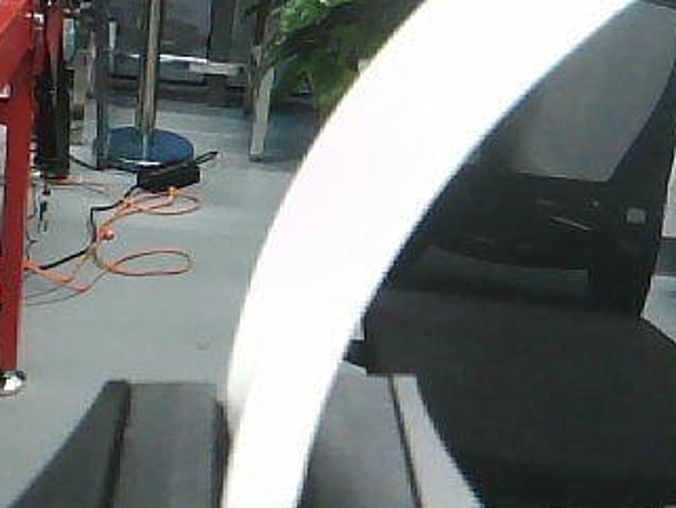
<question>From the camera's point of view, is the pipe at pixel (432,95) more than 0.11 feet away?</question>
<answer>Yep</answer>
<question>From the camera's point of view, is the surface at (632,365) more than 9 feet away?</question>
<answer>Nope</answer>
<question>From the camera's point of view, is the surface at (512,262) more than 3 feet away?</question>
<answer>Yep</answer>
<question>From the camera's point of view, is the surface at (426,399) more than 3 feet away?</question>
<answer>Yep</answer>
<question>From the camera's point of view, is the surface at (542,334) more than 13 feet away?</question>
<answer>Nope</answer>
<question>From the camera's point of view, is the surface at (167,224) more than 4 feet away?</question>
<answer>Yep</answer>
